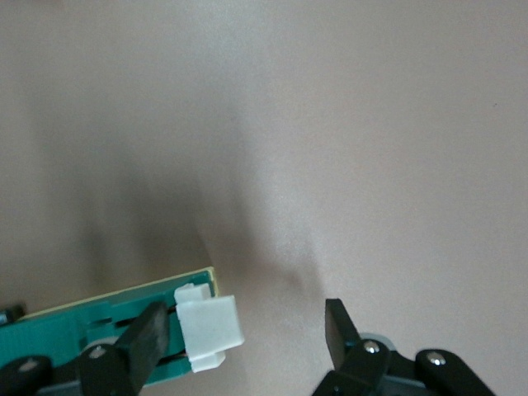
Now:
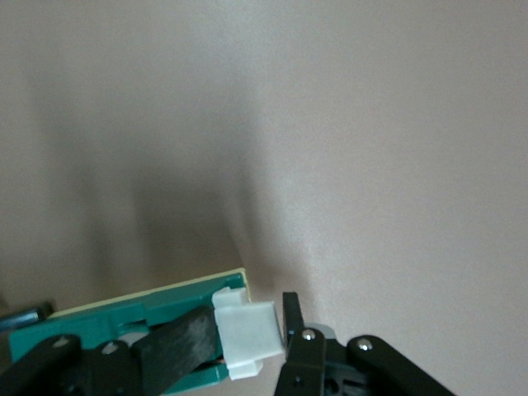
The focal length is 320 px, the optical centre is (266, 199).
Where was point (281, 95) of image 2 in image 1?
[273, 97]
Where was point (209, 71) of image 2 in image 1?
[202, 72]
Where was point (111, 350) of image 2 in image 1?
on the gripper
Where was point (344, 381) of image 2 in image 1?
on the gripper
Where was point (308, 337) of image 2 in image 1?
on the gripper
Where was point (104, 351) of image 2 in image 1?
on the gripper
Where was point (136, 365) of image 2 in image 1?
on the gripper
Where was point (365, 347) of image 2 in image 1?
on the gripper
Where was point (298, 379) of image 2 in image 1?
on the gripper
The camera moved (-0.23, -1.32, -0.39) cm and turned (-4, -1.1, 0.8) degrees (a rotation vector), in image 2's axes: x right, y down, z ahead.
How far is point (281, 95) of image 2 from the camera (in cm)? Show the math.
In image 1: (273, 97)
Lens distortion: small
With the camera's turn undone = (273, 97) rotated by (4, 1.1, -0.8) degrees = (278, 72)
Parallax in y = 72 - 95 = -23 px
Pixels from centre = 72 - 199 = -127 px
Depth = (focal length × move down - pixels from centre × move ahead) / parallax = (320 × (-1.32) - (-127) × (-0.39)) / (-23) = (-422.4 - 49.53) / (-23) = -471.93 / (-23) = 20.5 cm
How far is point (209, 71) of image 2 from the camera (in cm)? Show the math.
In image 1: (202, 72)
Lens distortion: small
With the camera's turn undone = (202, 72) rotated by (4, 1.1, -0.8) degrees = (205, 47)
Parallax in y = 47 - 71 = -24 px
Pixels from centre = 47 - 199 = -152 px
Depth = (focal length × move down - pixels from centre × move ahead) / parallax = (320 × (-1.32) - (-152) × (-0.39)) / (-24) = (-422.4 - 59.28) / (-24) = -481.68 / (-24) = 20.1 cm
